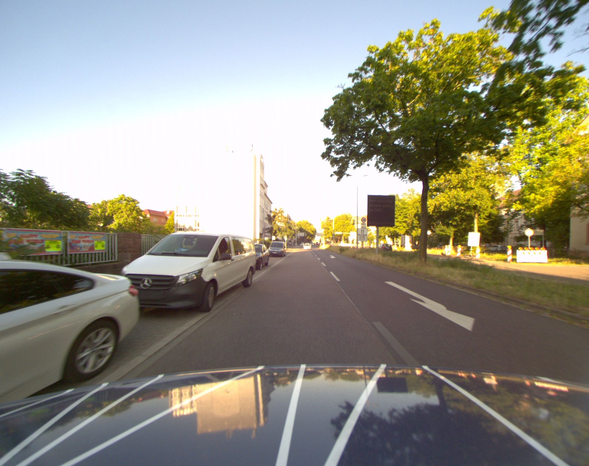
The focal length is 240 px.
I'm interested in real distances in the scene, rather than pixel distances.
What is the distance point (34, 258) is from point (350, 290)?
8538mm

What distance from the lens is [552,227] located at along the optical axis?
26.8 meters

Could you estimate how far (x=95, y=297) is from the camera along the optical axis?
305 cm

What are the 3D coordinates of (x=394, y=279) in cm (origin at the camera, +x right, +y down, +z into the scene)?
(433, 200, 992)

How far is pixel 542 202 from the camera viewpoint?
64.7 feet

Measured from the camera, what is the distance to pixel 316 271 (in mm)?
13267

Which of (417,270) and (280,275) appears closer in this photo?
(417,270)

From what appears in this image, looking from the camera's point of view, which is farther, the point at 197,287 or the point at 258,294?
the point at 258,294

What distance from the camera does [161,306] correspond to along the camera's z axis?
4.58 meters

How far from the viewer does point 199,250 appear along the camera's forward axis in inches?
271

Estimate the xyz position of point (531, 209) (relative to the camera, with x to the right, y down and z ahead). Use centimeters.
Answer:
(2111, -212, 2034)

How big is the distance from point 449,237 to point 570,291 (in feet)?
139

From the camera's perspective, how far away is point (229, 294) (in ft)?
26.1

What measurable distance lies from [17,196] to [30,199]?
1.83ft

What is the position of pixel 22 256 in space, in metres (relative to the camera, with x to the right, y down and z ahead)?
(-6.54, 0.58, 5.96)

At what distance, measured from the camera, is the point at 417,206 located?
122 ft

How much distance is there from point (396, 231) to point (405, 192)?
66.2 ft

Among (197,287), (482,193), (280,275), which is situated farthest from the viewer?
(482,193)

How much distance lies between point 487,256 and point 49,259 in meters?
35.6

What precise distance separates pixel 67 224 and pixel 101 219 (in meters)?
61.7

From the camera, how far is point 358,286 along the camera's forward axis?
854 cm

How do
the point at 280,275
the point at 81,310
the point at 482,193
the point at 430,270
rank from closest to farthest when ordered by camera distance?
1. the point at 81,310
2. the point at 430,270
3. the point at 280,275
4. the point at 482,193
